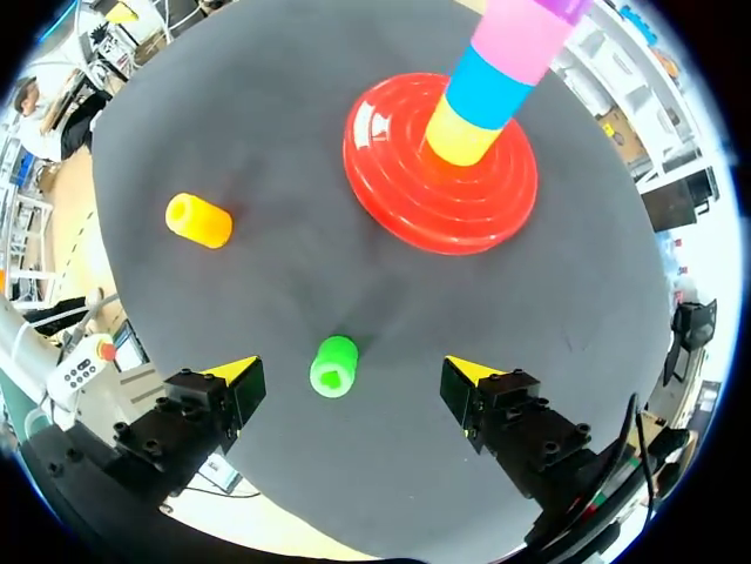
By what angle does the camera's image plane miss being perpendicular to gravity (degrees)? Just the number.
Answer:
3
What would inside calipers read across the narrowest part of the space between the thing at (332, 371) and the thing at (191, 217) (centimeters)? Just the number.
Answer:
11
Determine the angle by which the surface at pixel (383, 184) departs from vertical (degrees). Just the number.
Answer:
86
